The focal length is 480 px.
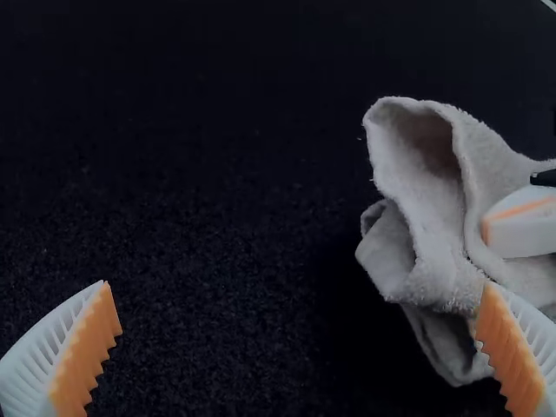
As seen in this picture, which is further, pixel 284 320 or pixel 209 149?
pixel 209 149

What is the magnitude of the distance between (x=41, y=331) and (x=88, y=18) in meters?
0.286

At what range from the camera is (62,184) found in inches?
7.48

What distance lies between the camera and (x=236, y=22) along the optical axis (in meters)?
0.326

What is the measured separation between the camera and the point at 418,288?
0.488 ft

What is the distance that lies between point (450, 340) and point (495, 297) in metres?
0.070

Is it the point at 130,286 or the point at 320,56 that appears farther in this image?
the point at 320,56

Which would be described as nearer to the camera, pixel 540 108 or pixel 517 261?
pixel 517 261

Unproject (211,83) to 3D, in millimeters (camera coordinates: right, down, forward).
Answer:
(-53, -77, 265)

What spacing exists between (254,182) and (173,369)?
0.324 ft

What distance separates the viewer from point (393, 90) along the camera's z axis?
31.0 cm

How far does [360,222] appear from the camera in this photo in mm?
219

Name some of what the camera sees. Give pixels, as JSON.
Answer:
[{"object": "towel", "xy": [435, 225]}]

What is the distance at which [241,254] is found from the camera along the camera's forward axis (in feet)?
0.628

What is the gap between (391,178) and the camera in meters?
0.176

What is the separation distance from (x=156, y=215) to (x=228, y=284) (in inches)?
1.74

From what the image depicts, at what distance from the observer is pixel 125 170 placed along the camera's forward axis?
0.205 metres

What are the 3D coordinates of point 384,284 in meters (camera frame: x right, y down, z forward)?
(0.028, 0.023, 0.162)
